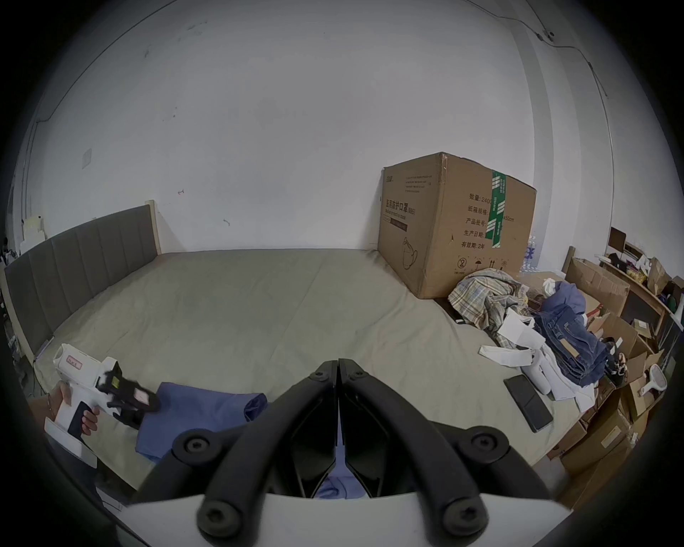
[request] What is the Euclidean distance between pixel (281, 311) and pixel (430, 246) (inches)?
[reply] Estimated: 19.8 inches.
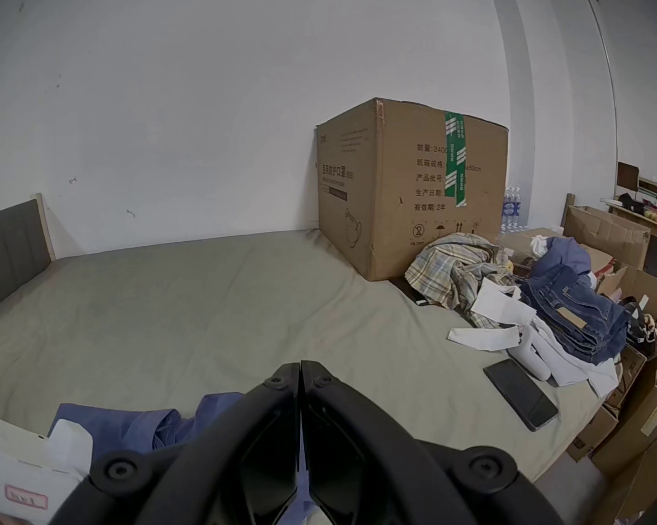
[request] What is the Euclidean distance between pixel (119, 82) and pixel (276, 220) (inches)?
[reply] Estimated: 41.7 inches.
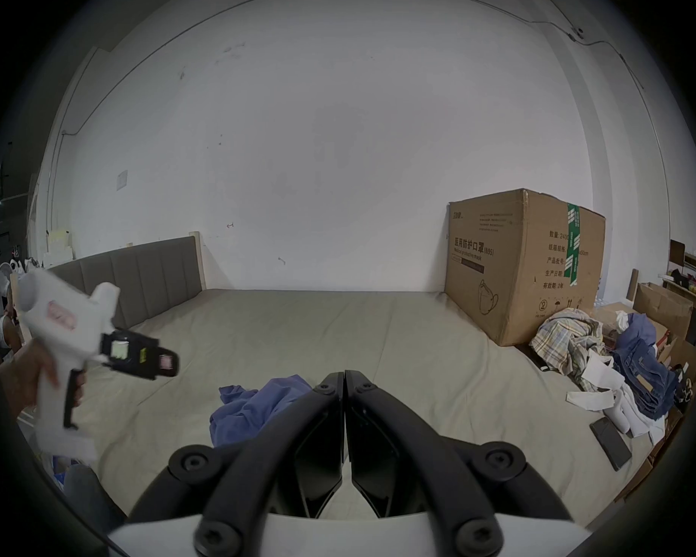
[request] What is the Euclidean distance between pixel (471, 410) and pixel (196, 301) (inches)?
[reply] Estimated: 49.8 inches.
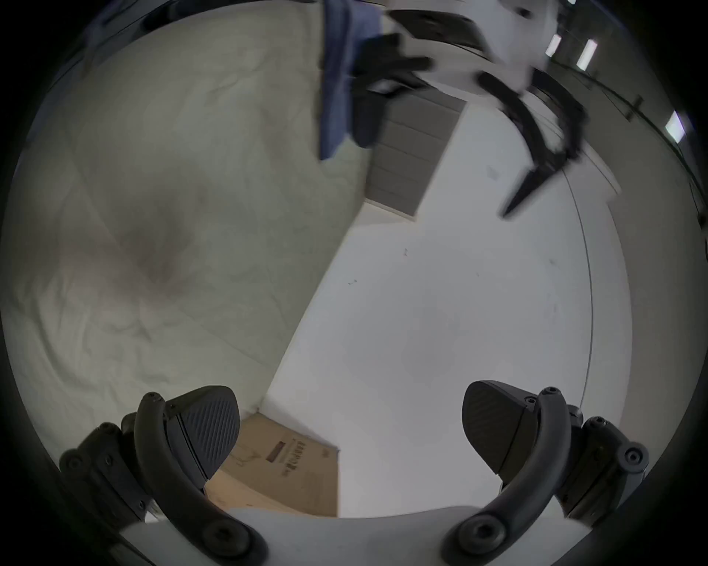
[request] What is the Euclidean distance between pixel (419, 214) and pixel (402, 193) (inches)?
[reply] Estimated: 11.8 inches.
